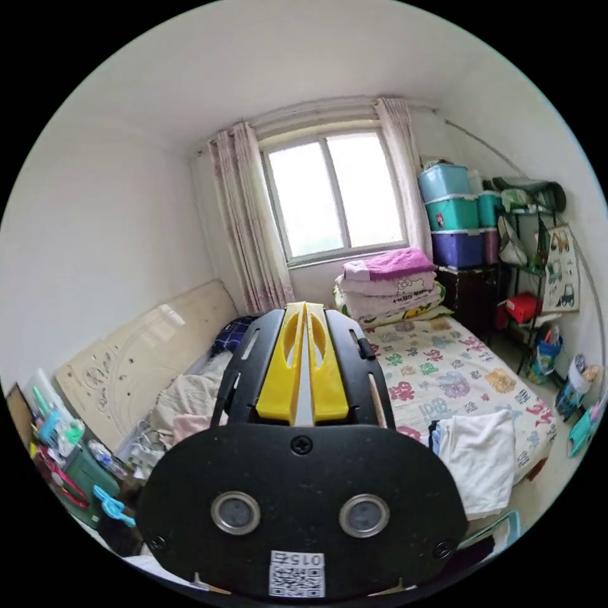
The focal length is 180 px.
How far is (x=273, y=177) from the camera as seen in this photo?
8.766 feet

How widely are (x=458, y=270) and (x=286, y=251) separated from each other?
8.848ft

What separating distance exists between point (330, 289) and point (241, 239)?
1.700m

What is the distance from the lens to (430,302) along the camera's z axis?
5.860ft

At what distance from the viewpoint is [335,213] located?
9.248 feet

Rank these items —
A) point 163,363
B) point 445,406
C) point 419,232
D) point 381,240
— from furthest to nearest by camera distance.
1. point 381,240
2. point 419,232
3. point 163,363
4. point 445,406

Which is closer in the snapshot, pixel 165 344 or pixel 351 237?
pixel 165 344

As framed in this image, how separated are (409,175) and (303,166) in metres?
1.802

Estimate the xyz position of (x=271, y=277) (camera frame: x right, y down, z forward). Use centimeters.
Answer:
(-49.1, -50.7, 286.0)

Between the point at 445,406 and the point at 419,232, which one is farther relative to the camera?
the point at 419,232

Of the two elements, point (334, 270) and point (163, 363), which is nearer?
point (163, 363)

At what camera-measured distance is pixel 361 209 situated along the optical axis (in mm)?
2729

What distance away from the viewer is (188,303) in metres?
2.359

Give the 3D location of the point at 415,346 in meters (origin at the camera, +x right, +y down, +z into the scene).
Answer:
(1.124, 0.365, 1.531)

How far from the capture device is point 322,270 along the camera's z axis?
2.866 m

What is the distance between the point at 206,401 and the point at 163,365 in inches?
31.96

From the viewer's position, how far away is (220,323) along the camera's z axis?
2.840 meters

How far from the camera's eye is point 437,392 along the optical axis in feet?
3.270

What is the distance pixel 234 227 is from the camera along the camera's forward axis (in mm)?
2666

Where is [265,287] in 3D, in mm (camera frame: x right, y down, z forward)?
(-620, -357, 2984)

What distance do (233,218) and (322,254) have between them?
162.6cm

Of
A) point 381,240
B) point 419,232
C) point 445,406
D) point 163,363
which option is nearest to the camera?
point 445,406

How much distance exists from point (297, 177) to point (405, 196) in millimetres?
1854
